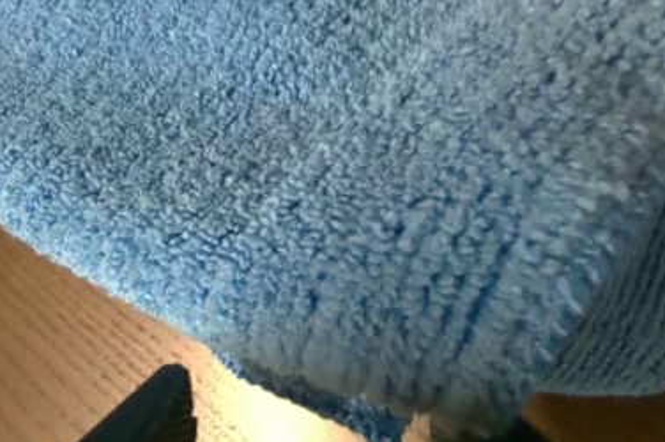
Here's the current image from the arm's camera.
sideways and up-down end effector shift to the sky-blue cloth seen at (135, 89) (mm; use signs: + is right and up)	(-31, +46)
